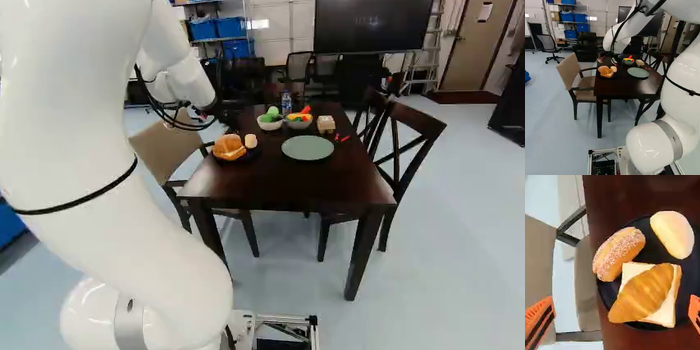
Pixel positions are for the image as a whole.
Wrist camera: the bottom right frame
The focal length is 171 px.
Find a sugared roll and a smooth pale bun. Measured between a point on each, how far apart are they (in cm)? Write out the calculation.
Sugared roll: at (619, 252), depth ≈ 34.8 cm
Smooth pale bun: at (672, 234), depth ≈ 31.7 cm
Offset in the image plane ≈ 10.2 cm
Depth offset = 34.8 − 31.7 = 3.1 cm
Distance = √(offset in the image plane² + depth offset²) = √(10.2² + 3.1²) = 10.7 cm
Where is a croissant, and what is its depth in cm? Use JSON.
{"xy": [642, 295], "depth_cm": 27.3}
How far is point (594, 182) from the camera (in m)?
0.545
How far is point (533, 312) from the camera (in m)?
0.147
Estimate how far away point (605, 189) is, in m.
0.515
